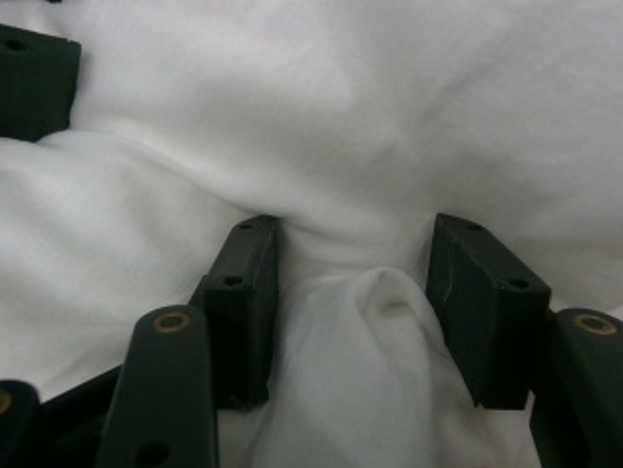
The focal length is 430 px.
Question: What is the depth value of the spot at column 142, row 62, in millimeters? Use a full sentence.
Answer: The spot at column 142, row 62 sits 123 millimeters from the camera.

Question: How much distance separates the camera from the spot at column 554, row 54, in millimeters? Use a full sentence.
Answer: In camera coordinates, the spot at column 554, row 54 has a depth of 97 millimeters.

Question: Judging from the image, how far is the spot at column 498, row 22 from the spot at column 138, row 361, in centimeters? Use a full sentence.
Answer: From the spot at column 498, row 22 to the spot at column 138, row 361 it is 10.1 centimeters.

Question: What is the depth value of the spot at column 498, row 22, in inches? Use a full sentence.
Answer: From the viewpoint of this photo, the spot at column 498, row 22 is 3.9 inches away.

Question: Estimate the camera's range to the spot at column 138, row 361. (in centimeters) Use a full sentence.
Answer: From the viewpoint of this photo, the spot at column 138, row 361 is 6.0 centimeters away.

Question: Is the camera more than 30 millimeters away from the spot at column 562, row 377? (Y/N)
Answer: Y.

